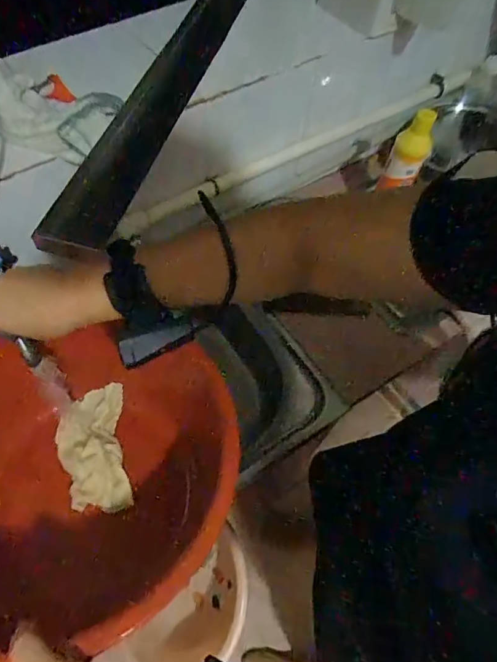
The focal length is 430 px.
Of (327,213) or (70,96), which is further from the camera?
(327,213)

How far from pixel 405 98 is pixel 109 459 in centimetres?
85.5

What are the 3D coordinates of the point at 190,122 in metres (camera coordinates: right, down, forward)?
(-0.087, -0.315, 0.627)

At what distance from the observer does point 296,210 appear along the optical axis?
0.73m

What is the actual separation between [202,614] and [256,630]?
0.33 m

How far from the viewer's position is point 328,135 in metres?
0.82

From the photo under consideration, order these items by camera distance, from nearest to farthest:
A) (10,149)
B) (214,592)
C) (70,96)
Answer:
1. (10,149)
2. (70,96)
3. (214,592)

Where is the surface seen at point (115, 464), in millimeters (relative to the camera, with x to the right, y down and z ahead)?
(-175, 174, 567)

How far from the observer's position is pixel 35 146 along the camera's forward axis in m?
0.49

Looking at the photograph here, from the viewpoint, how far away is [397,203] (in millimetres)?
755

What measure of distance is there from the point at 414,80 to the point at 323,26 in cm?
26.2

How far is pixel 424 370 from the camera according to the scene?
65.8cm

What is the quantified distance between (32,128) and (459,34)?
0.74m

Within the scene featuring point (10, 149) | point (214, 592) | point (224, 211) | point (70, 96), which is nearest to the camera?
point (10, 149)

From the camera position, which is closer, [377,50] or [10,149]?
[10,149]

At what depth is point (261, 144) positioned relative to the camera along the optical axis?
28.50 inches

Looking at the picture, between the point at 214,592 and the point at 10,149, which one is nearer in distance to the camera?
the point at 10,149

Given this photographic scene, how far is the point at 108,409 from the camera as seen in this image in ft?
2.07

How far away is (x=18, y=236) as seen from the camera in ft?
1.80

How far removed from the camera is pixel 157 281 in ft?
2.14

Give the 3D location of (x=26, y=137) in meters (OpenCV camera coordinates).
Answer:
(-0.271, -0.237, 0.492)

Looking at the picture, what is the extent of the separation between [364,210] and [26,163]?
1.751 feet

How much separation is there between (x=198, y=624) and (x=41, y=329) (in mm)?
767
